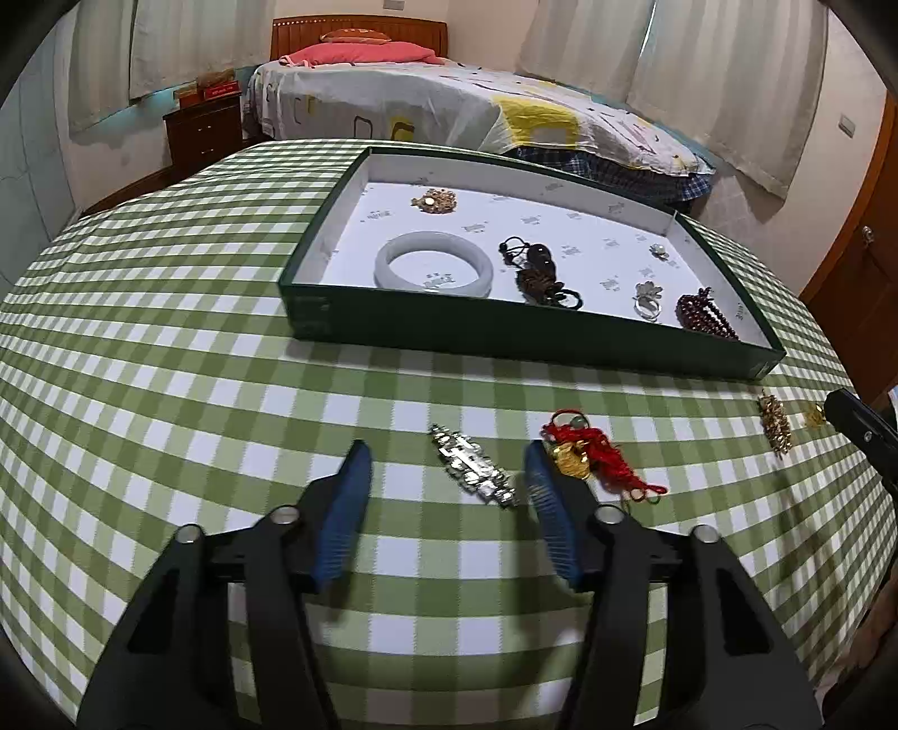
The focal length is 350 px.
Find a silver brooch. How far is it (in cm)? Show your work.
Pixel: (463, 457)
Opposite edges: (457, 481), (483, 454)
Size in the image = √((483 − 457)² + (481 − 454)²) = 37 px
Actual size ≈ 1.4 cm
Depth = focal length × actual size / size in the image = 350 × 1.4 / 37 = 13.2 cm
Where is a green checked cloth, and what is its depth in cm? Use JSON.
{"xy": [160, 398], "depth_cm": 12.3}
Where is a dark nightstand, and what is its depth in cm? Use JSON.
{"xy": [204, 132], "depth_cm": 121.2}
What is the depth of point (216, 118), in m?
1.198
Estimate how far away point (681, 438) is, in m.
0.151
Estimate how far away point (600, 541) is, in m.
0.069
